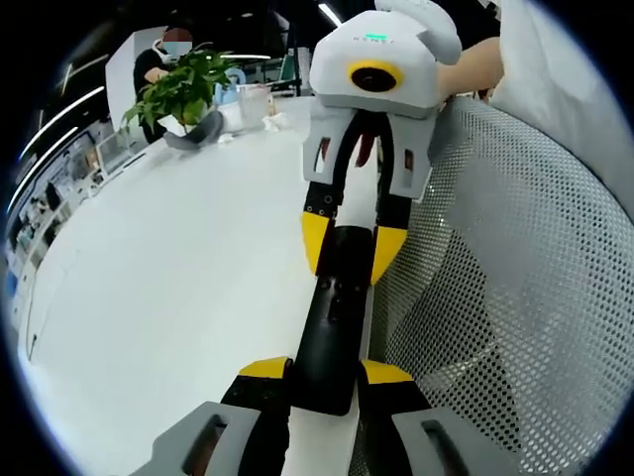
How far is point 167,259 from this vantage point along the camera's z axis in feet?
0.593

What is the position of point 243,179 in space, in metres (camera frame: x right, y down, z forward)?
(-0.129, -0.116, 0.284)

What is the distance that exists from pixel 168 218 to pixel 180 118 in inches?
16.26

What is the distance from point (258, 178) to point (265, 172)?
24 millimetres

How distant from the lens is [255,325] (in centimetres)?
14.1

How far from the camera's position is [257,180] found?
27.9 centimetres

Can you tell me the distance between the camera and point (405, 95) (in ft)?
0.274

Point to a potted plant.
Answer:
(183, 89)

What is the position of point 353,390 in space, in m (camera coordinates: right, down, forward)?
(0.013, 0.074, 0.099)

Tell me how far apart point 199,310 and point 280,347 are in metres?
0.077

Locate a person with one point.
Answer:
[158, 59]

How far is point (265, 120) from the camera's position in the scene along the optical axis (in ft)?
1.443

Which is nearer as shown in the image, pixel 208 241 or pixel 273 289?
pixel 273 289

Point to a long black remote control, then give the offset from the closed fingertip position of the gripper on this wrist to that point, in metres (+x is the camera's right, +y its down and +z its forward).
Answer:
(328, 317), offset (0.002, -0.013, 0.002)

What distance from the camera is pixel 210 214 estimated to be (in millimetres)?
229

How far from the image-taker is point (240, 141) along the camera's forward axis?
42.4cm

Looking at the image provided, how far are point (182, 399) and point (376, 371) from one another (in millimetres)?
136

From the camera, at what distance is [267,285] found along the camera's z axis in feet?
0.541

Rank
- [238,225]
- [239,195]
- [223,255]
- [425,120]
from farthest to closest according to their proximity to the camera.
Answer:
[239,195] > [238,225] > [223,255] > [425,120]

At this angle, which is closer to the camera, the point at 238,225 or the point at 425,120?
the point at 425,120
